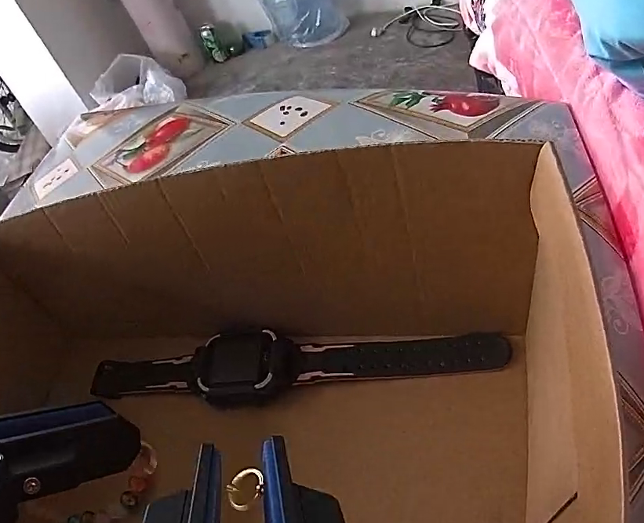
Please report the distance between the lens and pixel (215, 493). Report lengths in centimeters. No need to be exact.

Pixel (215, 493) sits about 9 cm away.

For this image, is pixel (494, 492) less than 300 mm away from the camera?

yes

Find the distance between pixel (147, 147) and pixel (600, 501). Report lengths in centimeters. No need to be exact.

Somewhere around 48 cm.

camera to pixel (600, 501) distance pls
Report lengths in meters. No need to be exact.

About 0.08 m.

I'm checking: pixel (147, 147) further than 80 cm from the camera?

no

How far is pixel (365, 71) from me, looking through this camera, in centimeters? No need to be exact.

I'd estimate 149 cm.

